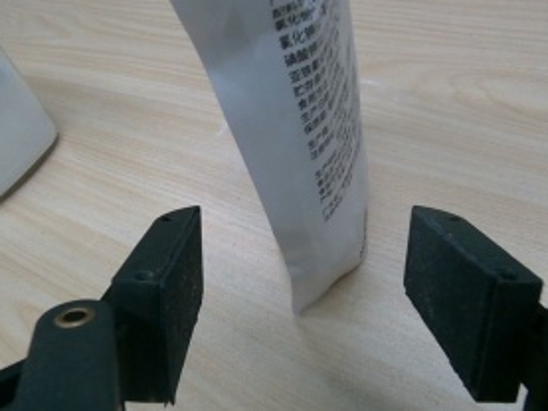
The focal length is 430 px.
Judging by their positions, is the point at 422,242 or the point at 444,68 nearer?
the point at 422,242

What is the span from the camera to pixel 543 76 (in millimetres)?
207

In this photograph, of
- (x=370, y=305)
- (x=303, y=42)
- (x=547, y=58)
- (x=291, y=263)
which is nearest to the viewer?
(x=303, y=42)

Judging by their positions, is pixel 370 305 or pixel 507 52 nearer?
pixel 370 305

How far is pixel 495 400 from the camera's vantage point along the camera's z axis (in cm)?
7.5

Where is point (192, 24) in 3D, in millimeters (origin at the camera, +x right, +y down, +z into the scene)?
(-12, -28, 66)

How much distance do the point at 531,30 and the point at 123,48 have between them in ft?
0.823

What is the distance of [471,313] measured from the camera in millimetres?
75

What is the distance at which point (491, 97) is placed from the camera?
203mm

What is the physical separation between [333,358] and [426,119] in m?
0.121

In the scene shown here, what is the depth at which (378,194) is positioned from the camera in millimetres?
178

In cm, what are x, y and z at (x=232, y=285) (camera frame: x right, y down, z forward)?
(-1.6, 3.0, 16.2)

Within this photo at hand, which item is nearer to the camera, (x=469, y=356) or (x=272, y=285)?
(x=469, y=356)

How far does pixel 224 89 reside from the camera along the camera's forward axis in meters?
0.075

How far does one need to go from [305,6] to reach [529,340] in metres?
0.066

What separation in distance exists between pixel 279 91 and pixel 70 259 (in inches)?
5.70

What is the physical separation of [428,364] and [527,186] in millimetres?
84

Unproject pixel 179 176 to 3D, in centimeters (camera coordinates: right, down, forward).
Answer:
(-4.5, -1.4, 20.4)

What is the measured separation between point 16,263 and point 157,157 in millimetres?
80

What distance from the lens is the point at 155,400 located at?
0.243 feet

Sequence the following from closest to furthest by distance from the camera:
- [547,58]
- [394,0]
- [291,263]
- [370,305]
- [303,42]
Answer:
[303,42]
[291,263]
[370,305]
[547,58]
[394,0]

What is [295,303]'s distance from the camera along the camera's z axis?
0.464 feet

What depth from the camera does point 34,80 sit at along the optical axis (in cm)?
29.0
